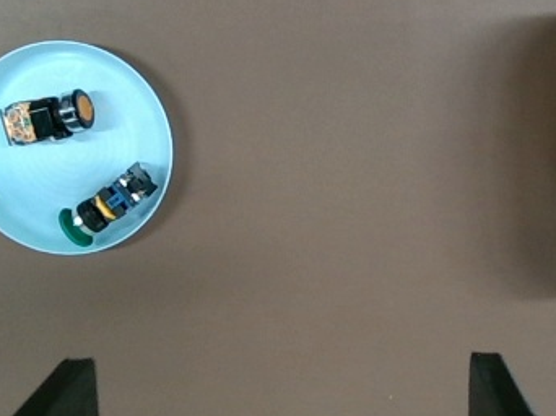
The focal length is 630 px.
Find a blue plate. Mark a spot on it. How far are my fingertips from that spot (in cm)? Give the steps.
Where the fingertips would meet: pixel (287, 367), depth: about 16.4 cm
Blue plate: pixel (20, 186), depth: about 55.8 cm
Ahead = object depth - fingertip depth = 55.8 - 16.4 = 39.4 cm
Right of the fingertips: about -26.3 cm
Down from the fingertips: about -1.1 cm
Distance = sqrt(ahead^2 + right^2 + down^2) = sqrt(39.4^2 + (-26.3)^2 + (-1.1)^2) = 47.4 cm
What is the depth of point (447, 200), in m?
0.564
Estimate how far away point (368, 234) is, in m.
0.568
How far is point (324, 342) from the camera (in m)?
0.579
